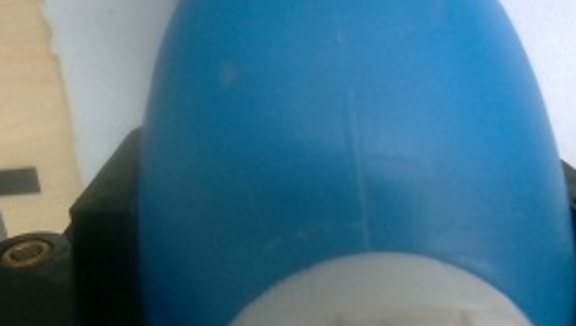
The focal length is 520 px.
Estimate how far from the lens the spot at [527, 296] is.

roughly 6.9 cm

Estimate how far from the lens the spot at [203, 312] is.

roughly 6.8 cm

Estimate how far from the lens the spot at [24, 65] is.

roughly 37.8 cm

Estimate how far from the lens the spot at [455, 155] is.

roughly 6.9 cm

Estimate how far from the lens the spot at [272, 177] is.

roughly 6.7 cm

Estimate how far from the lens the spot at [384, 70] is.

roughly 7.0 cm

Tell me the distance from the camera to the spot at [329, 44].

roughly 7.1 cm

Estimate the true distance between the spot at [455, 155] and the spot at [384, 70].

roughly 1.5 cm

